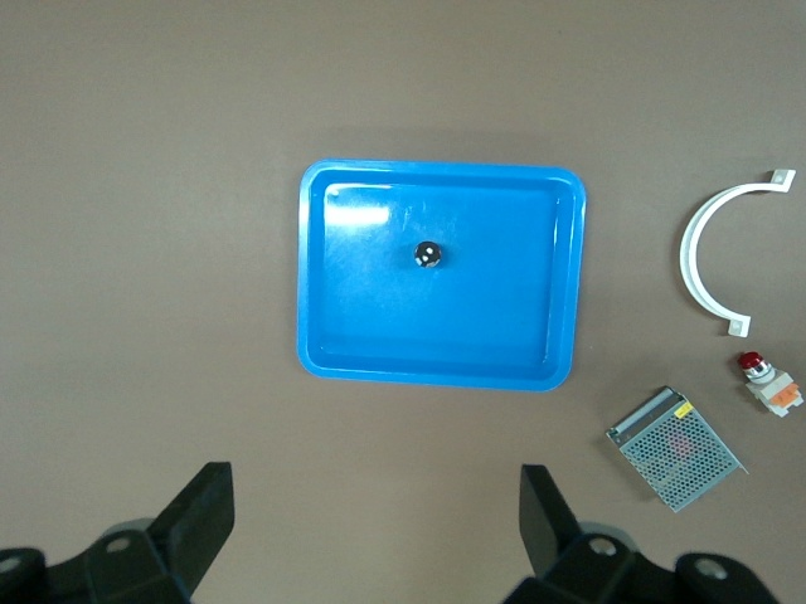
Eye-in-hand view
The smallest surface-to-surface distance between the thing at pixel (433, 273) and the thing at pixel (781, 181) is 119mm.
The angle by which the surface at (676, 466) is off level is 2°.
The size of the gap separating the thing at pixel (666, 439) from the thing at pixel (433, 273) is 94mm.
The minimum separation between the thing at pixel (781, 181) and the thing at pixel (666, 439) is 91mm.
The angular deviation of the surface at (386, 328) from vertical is 90°.
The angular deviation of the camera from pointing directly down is 8°.
